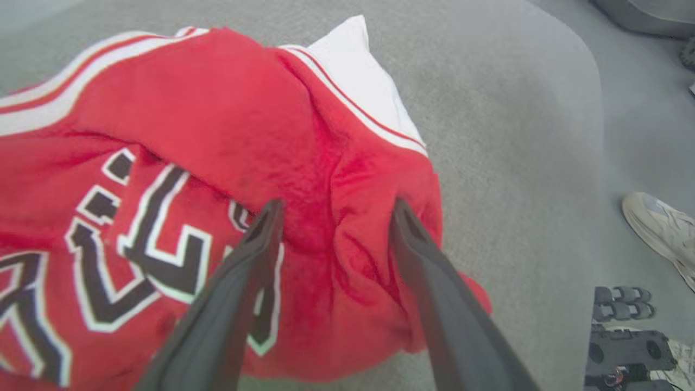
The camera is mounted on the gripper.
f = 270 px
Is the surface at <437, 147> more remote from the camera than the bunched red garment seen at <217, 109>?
Yes.

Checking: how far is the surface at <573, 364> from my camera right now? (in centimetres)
13.9 centimetres.

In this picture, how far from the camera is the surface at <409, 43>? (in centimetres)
About 21.7 centimetres from the camera.

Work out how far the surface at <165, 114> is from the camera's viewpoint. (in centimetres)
About 10.4 centimetres.

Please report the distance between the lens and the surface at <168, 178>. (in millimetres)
Its depth is about 101 millimetres.

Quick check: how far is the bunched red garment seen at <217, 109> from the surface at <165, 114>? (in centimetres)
About 2.0 centimetres.

